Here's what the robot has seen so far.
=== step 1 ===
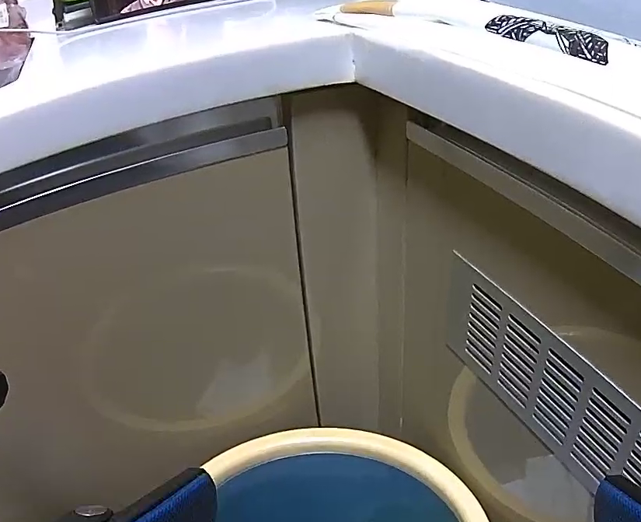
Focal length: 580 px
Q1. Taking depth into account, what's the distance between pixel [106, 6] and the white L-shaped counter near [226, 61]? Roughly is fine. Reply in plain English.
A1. Estimated: 16 inches.

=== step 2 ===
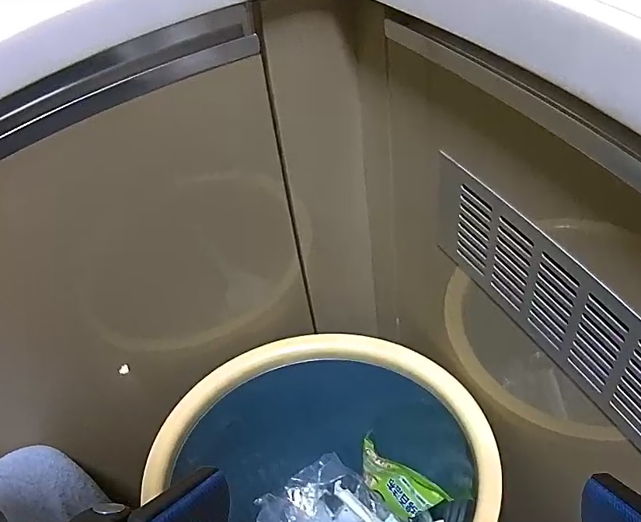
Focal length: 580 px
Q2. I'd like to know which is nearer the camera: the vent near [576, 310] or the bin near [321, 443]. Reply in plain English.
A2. The vent is closer.

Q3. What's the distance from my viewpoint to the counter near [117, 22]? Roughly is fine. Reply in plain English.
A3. That's 13 inches.

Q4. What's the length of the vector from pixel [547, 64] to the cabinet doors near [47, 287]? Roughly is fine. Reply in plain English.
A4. 14 inches

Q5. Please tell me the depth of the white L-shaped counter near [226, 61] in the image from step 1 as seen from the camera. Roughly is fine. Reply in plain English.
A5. Roughly 14 inches.

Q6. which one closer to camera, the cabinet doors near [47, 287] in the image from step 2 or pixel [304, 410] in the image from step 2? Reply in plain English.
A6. The cabinet doors near [47, 287] in the image from step 2, by the look of it.

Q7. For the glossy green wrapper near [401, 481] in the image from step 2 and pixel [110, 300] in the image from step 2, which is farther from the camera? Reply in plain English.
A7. The farther one is the glossy green wrapper near [401, 481] in the image from step 2.

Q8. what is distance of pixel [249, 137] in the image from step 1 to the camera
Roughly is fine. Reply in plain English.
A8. 16 inches, roughly.

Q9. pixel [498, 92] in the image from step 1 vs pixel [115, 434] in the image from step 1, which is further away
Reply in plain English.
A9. It's pixel [115, 434] in the image from step 1.

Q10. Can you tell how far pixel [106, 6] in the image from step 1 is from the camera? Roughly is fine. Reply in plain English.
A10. Roughly 26 inches from the viewpoint.

